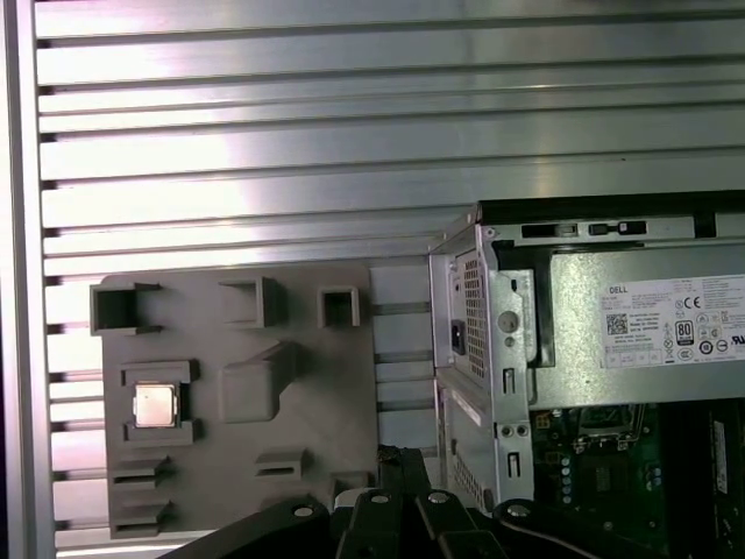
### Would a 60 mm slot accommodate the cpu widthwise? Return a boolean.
True

